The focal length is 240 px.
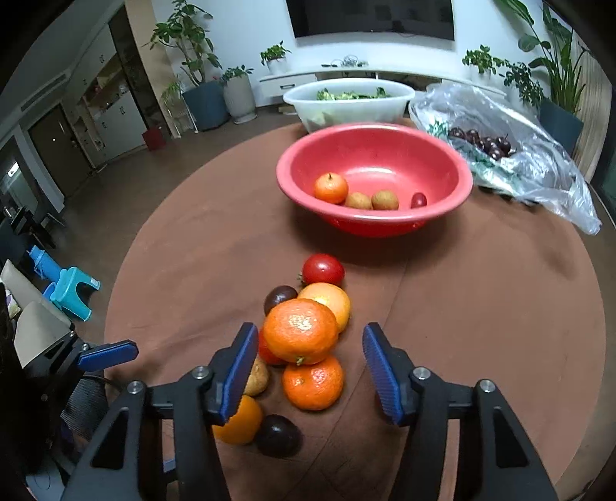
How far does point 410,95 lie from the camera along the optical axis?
27.1cm

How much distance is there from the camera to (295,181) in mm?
217

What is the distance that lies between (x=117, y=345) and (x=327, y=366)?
160mm

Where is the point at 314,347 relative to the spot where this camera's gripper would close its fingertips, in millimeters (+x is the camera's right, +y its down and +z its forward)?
(2, 2, -18)

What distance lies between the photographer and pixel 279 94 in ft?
5.364

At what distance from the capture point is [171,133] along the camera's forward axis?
2.231m

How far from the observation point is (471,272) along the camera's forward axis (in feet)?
0.584

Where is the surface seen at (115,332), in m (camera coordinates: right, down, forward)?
(-0.227, 0.076, 0.199)

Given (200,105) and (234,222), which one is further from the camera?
(200,105)

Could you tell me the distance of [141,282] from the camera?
238 millimetres

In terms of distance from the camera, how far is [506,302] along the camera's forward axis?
6.02 inches

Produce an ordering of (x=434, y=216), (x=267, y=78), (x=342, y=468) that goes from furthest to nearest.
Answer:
(x=267, y=78), (x=434, y=216), (x=342, y=468)

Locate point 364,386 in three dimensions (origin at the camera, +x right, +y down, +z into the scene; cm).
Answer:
(3.8, 8.1, 14.4)

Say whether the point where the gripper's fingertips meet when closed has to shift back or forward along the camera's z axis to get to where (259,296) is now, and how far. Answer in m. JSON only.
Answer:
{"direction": "forward", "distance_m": 0.071}

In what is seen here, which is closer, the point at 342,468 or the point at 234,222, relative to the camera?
the point at 342,468

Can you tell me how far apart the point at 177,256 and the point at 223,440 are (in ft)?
0.695

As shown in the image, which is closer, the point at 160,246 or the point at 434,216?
the point at 434,216

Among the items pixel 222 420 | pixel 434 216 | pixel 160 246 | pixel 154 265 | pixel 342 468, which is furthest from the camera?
pixel 160 246

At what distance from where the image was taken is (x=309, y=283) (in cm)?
17.7

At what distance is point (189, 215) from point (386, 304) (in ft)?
0.912

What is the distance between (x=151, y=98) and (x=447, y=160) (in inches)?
131.33

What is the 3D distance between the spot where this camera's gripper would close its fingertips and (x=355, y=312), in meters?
0.060

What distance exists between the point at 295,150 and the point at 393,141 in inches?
5.03

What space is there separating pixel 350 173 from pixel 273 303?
0.654ft

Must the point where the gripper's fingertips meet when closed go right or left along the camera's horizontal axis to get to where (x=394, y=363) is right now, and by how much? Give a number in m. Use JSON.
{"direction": "right", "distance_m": 0.031}

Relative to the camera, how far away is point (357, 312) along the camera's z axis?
6.98 inches

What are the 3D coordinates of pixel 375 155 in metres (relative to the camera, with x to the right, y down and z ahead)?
(0.087, -0.146, 0.275)
